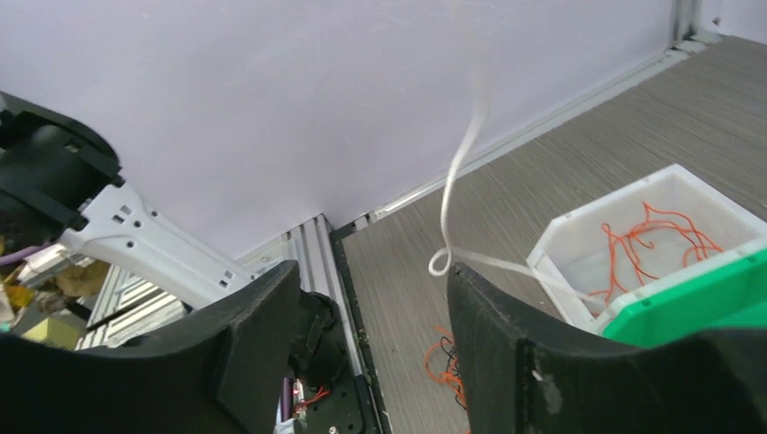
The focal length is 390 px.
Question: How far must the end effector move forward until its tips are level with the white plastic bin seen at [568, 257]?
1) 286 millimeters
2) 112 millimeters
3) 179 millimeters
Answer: 3

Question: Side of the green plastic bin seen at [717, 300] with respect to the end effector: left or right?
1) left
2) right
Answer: 2

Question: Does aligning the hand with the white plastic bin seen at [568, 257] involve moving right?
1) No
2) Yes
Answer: 2

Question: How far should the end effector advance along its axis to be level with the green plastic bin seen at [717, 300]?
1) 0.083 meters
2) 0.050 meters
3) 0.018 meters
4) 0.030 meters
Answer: 1

